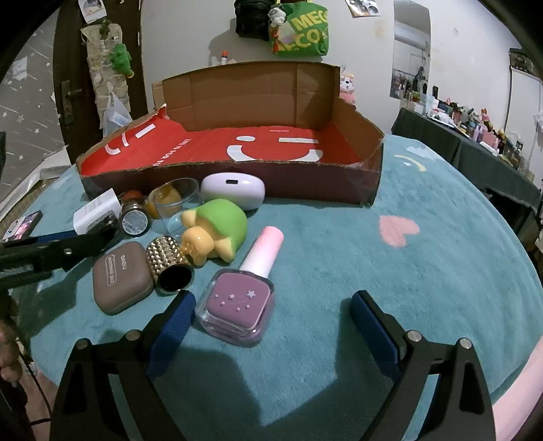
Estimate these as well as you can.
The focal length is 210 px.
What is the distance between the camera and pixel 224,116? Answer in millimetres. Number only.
361
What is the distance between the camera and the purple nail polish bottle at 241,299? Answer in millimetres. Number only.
96
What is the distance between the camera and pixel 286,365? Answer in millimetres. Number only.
88
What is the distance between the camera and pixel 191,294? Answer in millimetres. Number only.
104
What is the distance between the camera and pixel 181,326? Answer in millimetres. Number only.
88
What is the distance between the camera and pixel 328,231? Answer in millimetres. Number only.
158
